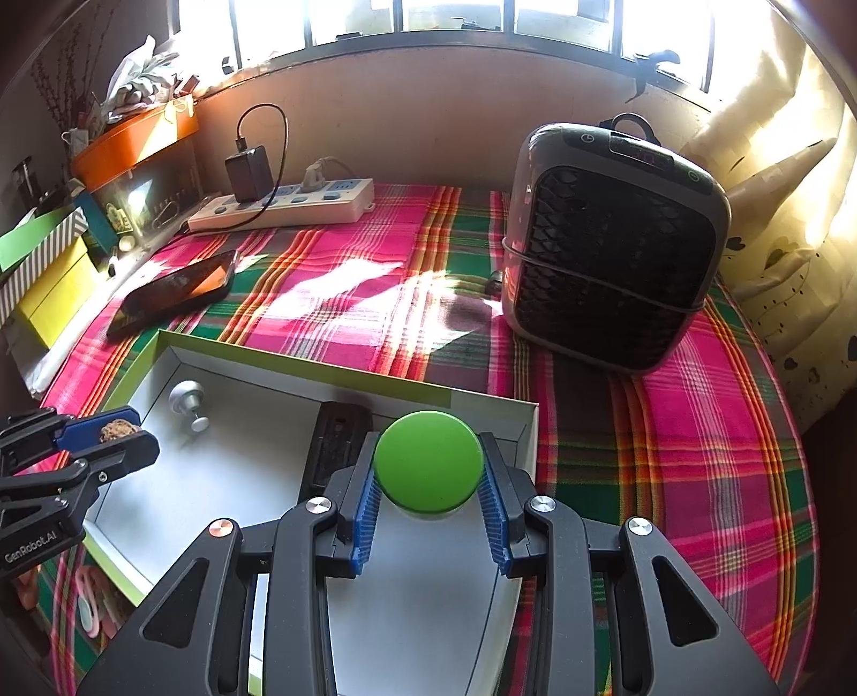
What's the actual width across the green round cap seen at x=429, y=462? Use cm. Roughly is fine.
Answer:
3 cm
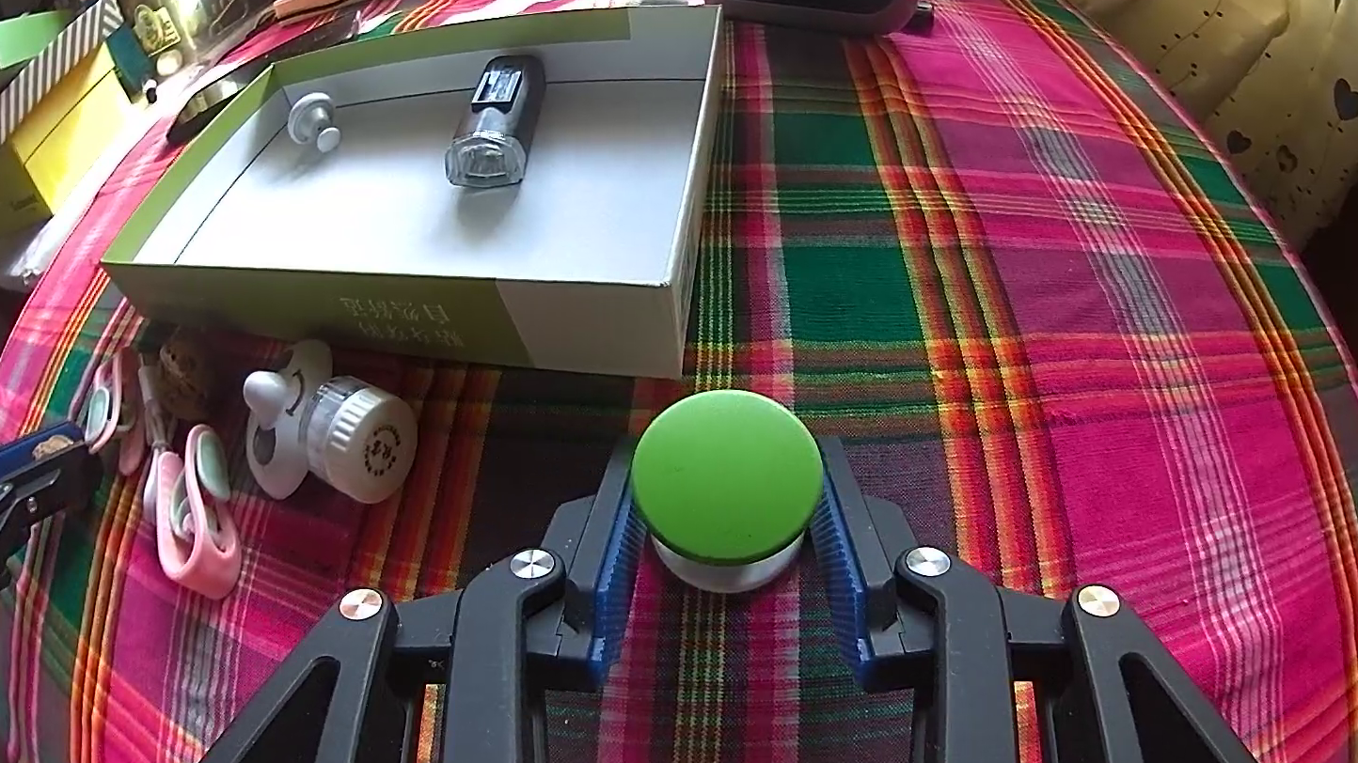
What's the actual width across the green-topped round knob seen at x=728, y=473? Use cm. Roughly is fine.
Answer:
3 cm
